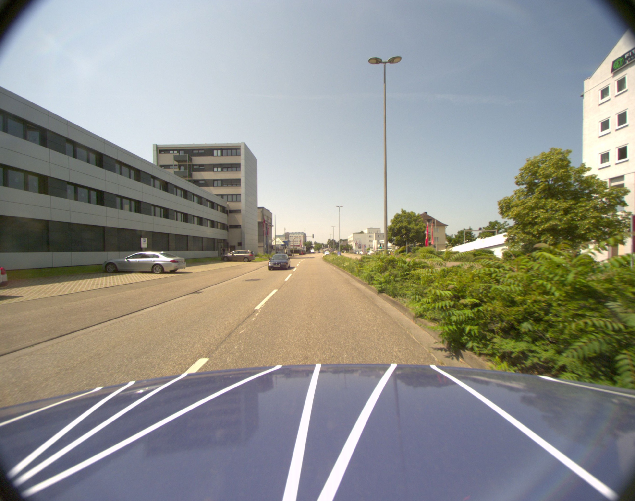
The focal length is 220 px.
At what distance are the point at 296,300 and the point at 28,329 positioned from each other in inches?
251

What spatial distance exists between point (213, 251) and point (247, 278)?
27.8 meters

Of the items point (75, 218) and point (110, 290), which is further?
point (75, 218)

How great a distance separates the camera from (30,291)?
919 centimetres

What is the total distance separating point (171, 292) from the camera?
9.62m

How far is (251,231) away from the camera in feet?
166

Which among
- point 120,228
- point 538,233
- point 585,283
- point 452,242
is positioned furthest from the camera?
point 452,242

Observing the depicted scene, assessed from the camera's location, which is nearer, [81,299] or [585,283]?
[585,283]

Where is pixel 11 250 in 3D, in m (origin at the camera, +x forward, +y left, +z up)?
(13.88, 19.16, 0.18)

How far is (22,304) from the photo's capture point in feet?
23.2

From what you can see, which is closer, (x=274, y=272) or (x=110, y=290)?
(x=110, y=290)

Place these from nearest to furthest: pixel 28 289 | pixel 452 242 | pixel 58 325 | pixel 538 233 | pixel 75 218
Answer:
pixel 58 325 < pixel 28 289 < pixel 538 233 < pixel 75 218 < pixel 452 242

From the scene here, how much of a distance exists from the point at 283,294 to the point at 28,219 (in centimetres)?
1888

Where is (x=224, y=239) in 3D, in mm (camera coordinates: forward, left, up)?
(43916, 18628, 2701)

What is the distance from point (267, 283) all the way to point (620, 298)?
11186mm

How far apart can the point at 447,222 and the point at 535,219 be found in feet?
186

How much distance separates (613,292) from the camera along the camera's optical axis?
2.21 metres

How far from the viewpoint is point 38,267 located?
49.0 ft

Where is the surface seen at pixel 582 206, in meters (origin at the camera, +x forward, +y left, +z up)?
(16.27, -19.28, 3.43)

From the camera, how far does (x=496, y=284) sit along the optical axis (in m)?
3.04

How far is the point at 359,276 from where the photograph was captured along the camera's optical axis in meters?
11.3

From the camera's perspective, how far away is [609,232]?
50.4 ft

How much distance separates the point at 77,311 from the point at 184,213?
28.6 m
